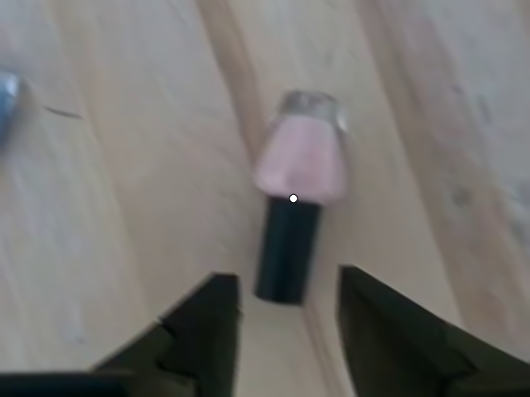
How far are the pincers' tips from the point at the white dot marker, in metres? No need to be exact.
0.03
